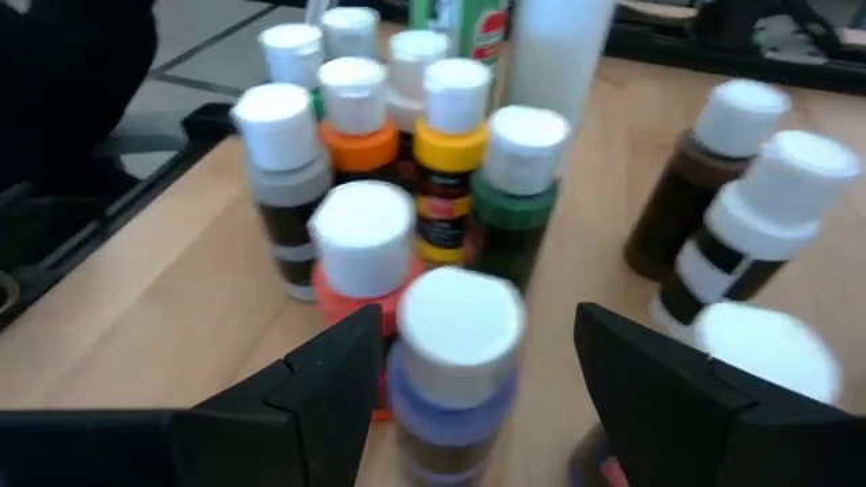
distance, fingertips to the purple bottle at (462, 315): 1.4 cm
